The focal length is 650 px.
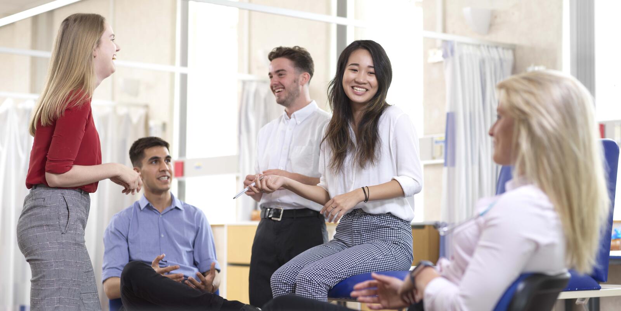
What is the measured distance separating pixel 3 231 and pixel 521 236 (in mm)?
5513

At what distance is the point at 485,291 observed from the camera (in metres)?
1.24

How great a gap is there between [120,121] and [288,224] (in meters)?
4.37

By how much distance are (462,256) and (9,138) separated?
5.39 m

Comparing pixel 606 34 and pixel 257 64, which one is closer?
pixel 606 34

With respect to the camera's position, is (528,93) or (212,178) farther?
(212,178)

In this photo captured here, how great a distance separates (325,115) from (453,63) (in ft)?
6.65

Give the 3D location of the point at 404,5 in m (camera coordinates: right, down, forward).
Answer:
(0.86, -1.37, 5.98)

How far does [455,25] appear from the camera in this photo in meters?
5.54

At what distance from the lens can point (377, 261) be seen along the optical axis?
2.05 meters

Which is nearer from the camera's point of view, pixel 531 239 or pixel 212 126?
pixel 531 239

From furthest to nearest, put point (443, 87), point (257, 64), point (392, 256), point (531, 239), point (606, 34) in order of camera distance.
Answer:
point (257, 64)
point (443, 87)
point (606, 34)
point (392, 256)
point (531, 239)

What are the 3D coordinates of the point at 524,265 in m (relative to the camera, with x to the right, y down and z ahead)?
(0.41, 0.21, 1.26)

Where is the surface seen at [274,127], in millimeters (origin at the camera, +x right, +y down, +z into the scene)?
(-167, -130, 3062)

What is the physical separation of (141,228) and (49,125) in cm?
115

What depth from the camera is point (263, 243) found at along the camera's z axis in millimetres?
2820

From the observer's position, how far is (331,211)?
2049 millimetres

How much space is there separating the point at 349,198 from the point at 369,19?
4.19 m

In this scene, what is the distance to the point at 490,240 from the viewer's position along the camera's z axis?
124 centimetres

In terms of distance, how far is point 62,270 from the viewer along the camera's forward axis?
6.38ft

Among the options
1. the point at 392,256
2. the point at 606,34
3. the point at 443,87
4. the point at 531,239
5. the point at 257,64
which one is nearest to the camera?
the point at 531,239

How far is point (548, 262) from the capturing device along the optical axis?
49.5 inches

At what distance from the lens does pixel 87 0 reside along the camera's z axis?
28.5ft
